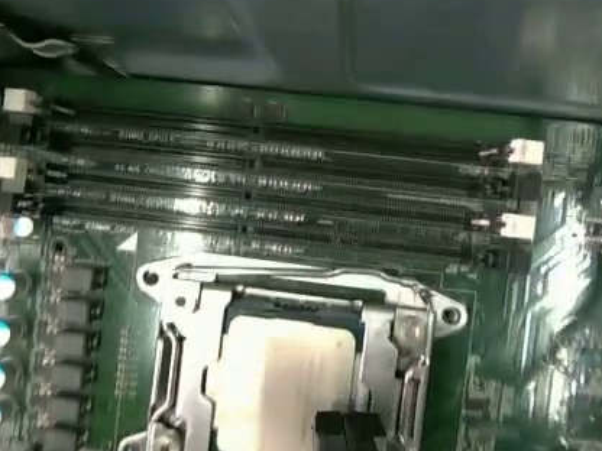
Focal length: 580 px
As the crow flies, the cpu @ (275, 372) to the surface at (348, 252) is 4.3 cm.
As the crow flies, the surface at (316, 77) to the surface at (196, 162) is 4.7 cm.
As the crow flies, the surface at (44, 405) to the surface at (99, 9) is 12.8 cm.
